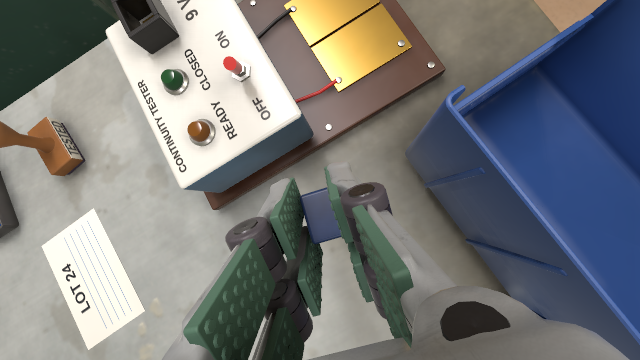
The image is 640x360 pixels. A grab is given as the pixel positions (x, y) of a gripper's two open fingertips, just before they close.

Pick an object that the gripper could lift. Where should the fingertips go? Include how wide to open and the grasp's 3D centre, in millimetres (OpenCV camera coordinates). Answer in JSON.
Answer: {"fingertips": [[183, 122], [223, 143]], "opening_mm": 37, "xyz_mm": [-88, -35, 192]}

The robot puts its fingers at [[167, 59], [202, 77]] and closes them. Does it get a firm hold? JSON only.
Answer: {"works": false, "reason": "slips"}

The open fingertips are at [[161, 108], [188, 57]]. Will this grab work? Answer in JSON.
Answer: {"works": false, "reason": "slips"}

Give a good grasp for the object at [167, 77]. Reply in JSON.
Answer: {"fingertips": [[158, 73], [195, 91]]}

